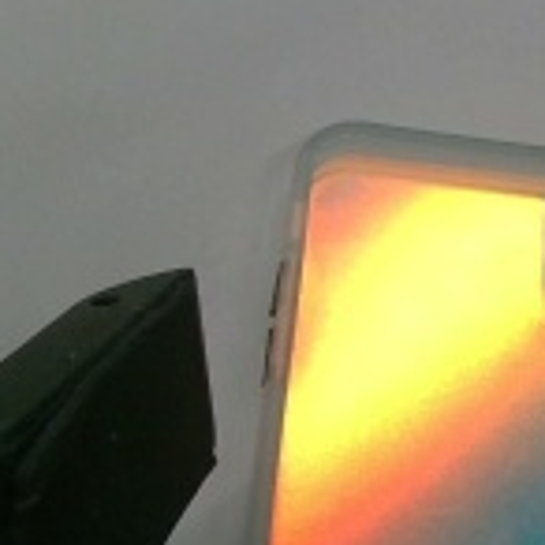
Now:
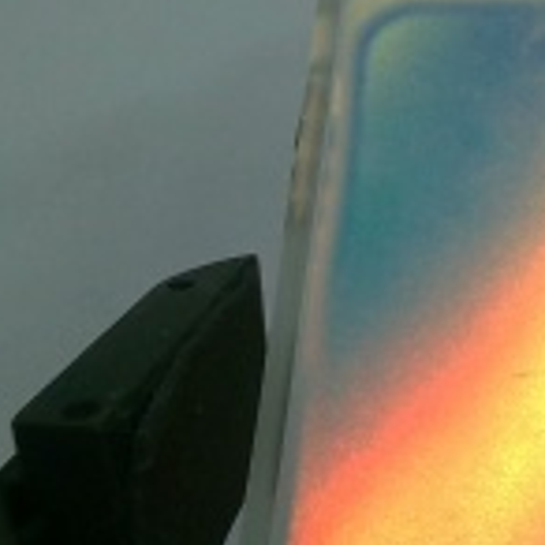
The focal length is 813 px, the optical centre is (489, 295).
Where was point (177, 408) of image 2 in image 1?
on the gripper
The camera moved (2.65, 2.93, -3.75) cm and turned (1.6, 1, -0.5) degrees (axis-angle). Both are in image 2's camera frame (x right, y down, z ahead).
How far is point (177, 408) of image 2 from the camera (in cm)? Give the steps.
In image 1: it moves with the camera, so can't triangulate
Depth ≈ 7.4 cm
